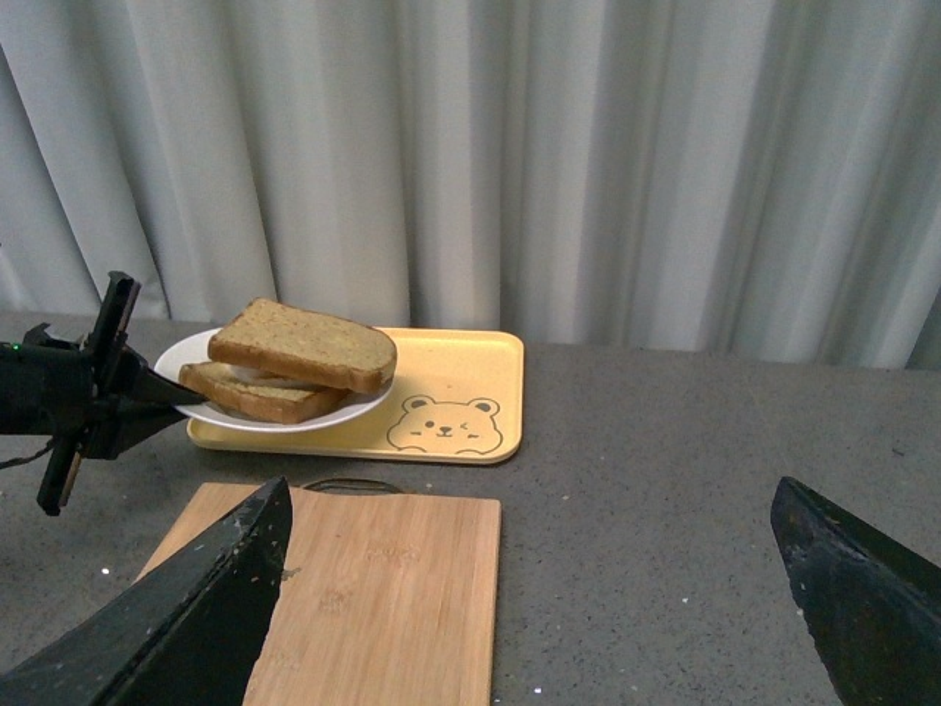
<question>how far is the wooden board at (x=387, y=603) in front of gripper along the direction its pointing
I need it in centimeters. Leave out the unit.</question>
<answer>16.7</answer>
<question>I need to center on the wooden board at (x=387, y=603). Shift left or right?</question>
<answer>left</answer>
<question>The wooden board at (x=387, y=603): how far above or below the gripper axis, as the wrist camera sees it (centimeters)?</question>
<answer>down 24.9</answer>
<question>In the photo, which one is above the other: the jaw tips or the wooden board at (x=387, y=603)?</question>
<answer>the jaw tips</answer>
